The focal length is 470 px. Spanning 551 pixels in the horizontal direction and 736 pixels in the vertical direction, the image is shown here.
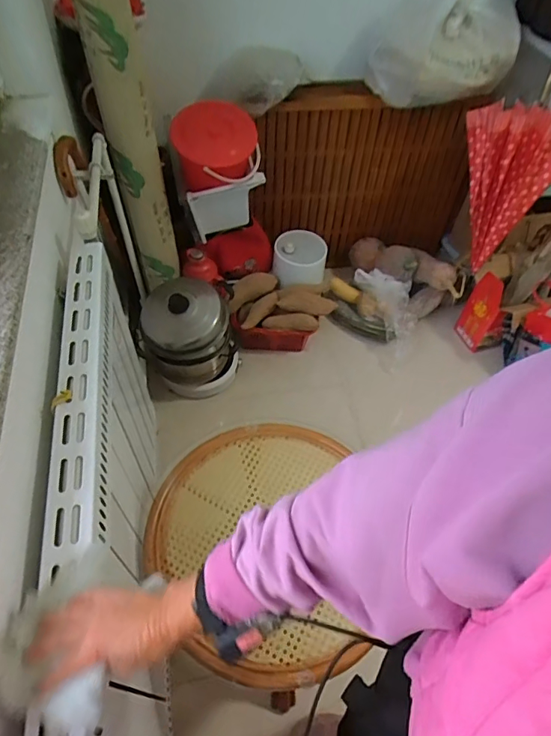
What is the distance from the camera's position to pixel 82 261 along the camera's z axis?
2.900ft

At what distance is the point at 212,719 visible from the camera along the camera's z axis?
1.082 metres

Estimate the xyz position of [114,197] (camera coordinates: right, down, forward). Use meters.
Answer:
(-0.454, -0.479, 1.320)

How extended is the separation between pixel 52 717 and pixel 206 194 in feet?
4.227

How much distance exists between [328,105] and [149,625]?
161.4 centimetres

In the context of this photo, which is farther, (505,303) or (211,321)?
(505,303)

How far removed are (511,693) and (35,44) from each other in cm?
125.2

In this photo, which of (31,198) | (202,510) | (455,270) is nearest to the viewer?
(31,198)

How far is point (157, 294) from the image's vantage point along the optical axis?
1424 mm

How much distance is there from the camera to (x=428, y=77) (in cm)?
151.9

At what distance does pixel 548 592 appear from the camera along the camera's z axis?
0.153 meters

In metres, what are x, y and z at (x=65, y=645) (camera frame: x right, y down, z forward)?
(-0.212, 0.280, 0.474)

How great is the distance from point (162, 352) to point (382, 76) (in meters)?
1.202

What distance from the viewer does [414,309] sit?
1.891 meters

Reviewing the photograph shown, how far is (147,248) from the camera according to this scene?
57.95 inches

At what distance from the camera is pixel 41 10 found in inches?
38.21

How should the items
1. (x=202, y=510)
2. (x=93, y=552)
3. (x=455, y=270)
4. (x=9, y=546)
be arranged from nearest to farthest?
(x=93, y=552) → (x=9, y=546) → (x=202, y=510) → (x=455, y=270)

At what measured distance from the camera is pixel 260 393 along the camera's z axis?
1.757 m

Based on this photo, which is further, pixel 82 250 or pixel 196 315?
pixel 196 315

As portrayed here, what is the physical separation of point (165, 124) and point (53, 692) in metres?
1.452

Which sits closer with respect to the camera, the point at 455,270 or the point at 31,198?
the point at 31,198

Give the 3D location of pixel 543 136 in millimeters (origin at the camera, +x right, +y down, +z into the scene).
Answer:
(810, -699, 1416)

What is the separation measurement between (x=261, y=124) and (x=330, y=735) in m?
1.703
